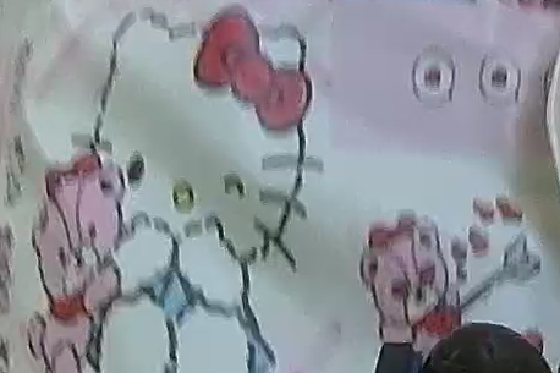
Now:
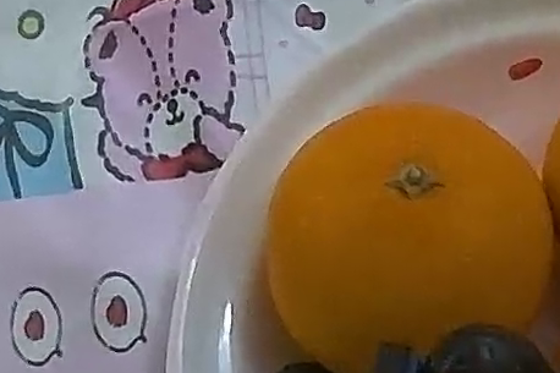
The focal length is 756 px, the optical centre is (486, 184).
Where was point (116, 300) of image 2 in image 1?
[499, 71]
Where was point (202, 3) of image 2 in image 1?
out of view
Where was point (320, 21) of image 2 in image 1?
out of view
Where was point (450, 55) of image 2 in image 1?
out of view
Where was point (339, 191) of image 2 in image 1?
out of view
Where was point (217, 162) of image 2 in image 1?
out of view
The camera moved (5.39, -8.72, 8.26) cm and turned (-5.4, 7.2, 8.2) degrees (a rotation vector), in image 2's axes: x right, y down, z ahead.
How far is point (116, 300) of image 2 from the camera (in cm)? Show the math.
Match in image 1: (499, 71)
Lens distortion: too large to triangulate
Estimated depth ≈ 16.3 cm
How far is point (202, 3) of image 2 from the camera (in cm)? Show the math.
Match in image 1: out of view, so can't triangulate
Estimated depth ≈ 19.2 cm
